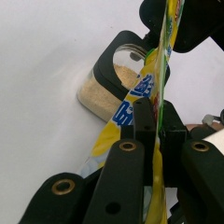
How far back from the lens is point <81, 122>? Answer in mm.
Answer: 255 millimeters.
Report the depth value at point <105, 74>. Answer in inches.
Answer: 8 inches.
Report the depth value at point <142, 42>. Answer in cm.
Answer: 22 centimeters.
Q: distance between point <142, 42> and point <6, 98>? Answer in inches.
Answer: 6 inches.
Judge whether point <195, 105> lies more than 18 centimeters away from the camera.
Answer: Yes.
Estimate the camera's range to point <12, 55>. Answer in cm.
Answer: 25 centimeters.
